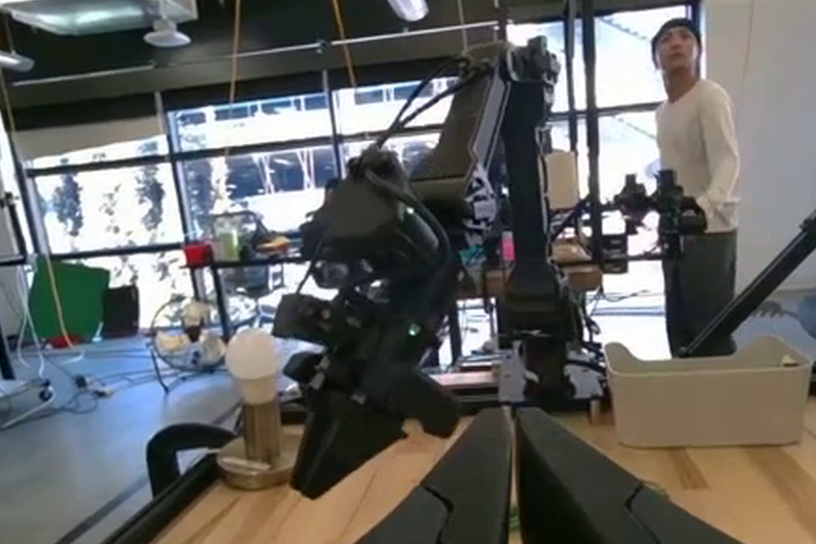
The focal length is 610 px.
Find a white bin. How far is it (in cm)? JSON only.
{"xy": [713, 402], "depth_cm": 59.8}
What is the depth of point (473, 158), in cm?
50.5
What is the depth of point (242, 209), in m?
4.382
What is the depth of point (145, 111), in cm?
437.2
